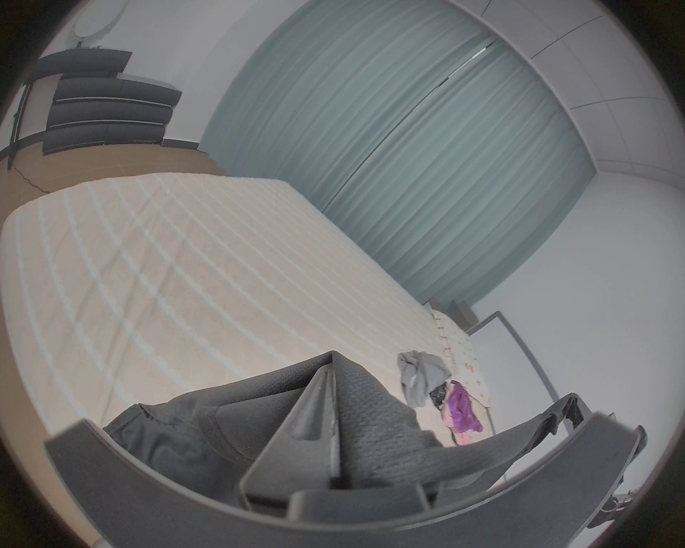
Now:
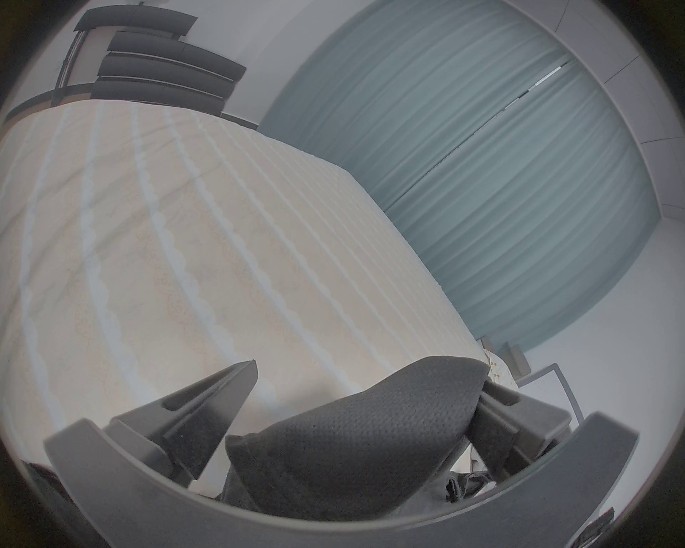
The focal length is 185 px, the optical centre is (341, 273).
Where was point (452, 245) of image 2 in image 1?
[386, 228]
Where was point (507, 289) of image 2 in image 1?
[442, 256]
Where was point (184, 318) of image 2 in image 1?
[210, 311]
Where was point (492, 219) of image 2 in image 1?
[418, 200]
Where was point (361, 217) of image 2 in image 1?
[296, 226]
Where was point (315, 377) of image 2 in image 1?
[271, 328]
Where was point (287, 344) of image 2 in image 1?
[255, 315]
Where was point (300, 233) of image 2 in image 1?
[252, 256]
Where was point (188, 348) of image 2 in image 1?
[215, 322]
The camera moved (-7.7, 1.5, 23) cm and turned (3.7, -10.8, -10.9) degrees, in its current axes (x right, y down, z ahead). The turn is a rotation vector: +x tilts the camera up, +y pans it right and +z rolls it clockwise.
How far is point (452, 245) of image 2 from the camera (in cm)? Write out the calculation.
In image 1: (386, 228)
Lens distortion: too large to triangulate
Depth ≈ 119.4 cm
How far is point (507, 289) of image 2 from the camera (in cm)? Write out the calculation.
In image 1: (442, 256)
Lens distortion: too large to triangulate
Depth ≈ 108.8 cm
